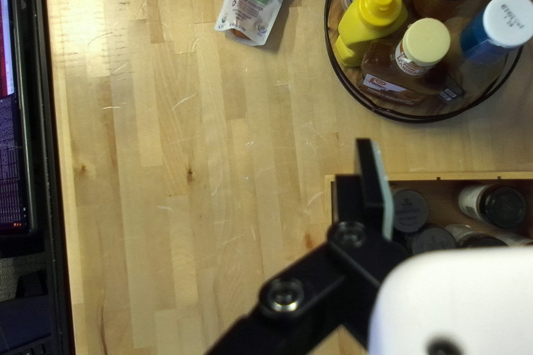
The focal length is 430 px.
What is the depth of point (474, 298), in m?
0.080
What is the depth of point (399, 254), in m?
0.106
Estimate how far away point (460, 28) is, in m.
0.481
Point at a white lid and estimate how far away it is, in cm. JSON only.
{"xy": [511, 11], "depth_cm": 32.0}
